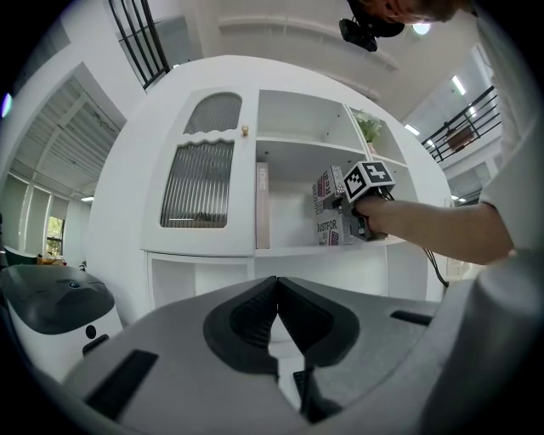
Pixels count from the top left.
What's the distance from my viewpoint to the book located at 330,229? No need to be exact.
around 400 mm
Is the point at 239,169 or the point at 243,276 the nearer one?
the point at 239,169
Tell me if the point at 192,243 is nearer to the camera than 100 mm.
no
Tell me if the point at 256,138 is nearer to the camera than 700 mm.
yes
What's the camera's distance to the point at 291,173? No need to be exact.
around 520 mm
Based on this photo, what's the distance between the book located at 330,229 and the point at 192,243? No need to be exact.
around 394 mm
